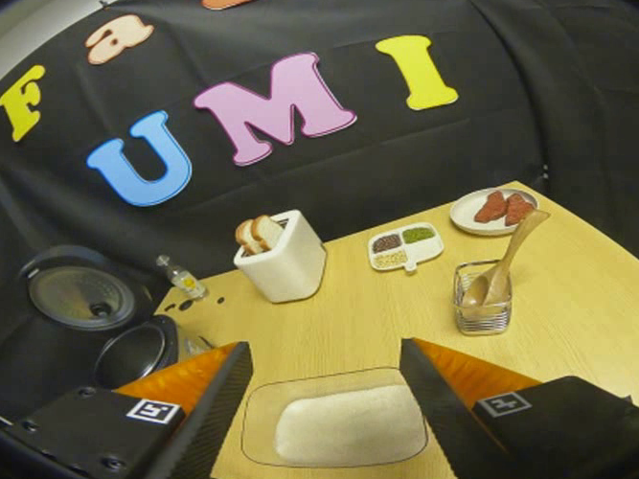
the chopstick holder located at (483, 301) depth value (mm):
316
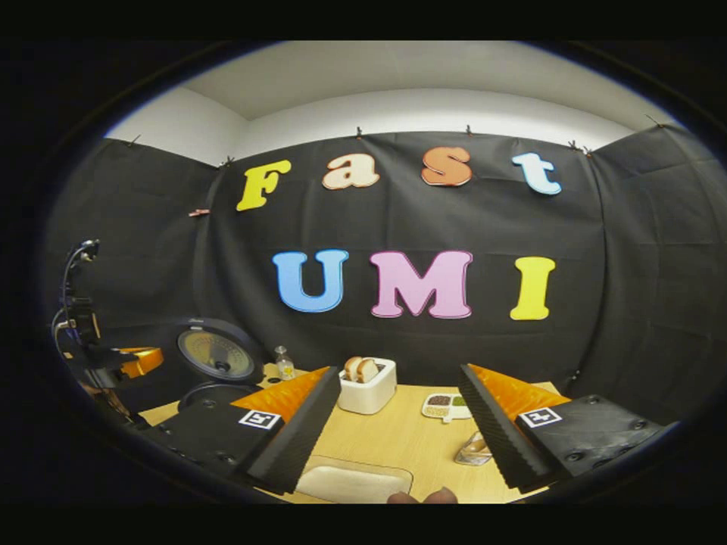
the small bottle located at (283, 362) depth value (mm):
760
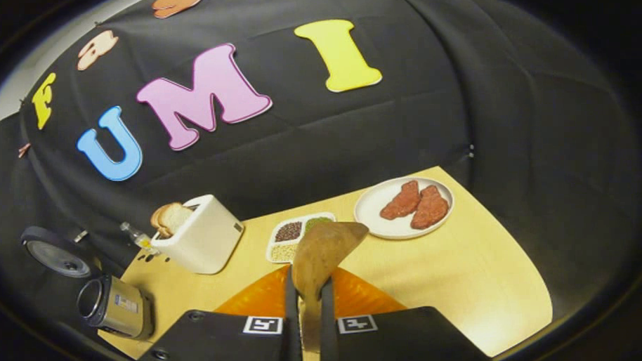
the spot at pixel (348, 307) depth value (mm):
84
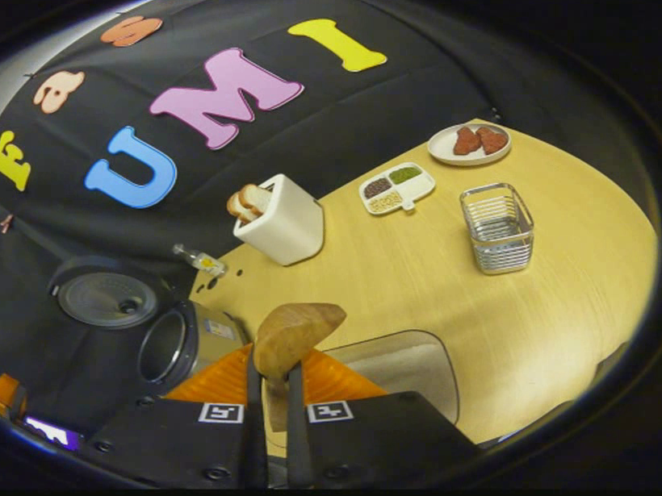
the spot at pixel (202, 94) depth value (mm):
450
